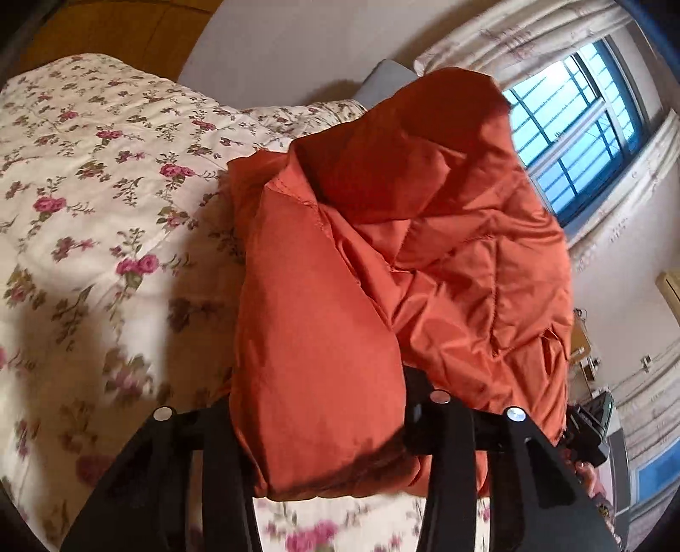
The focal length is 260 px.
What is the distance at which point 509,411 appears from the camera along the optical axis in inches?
2.55

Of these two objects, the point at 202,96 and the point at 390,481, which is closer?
the point at 390,481

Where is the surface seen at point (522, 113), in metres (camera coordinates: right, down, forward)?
(1.114, -1.042, 1.048)

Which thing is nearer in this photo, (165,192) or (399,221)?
(399,221)

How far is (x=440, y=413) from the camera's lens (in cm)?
7.0

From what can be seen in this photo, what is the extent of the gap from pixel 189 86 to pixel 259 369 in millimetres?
1645

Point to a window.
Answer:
[570, 136]

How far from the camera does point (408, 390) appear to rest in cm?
8.2

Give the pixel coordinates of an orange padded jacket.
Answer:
[383,276]

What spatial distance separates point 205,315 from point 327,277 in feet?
0.256

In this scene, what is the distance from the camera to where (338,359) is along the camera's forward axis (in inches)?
3.02

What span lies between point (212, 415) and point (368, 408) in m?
0.050

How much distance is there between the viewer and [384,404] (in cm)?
7.4

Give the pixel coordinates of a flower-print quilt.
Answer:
(98, 221)

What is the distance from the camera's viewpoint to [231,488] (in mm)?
44

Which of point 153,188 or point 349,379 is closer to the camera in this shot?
point 349,379

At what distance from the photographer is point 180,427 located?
0.213 feet

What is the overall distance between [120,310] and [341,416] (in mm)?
113

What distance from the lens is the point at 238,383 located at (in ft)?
0.240

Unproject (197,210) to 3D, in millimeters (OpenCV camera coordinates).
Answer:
(-104, -54, 166)
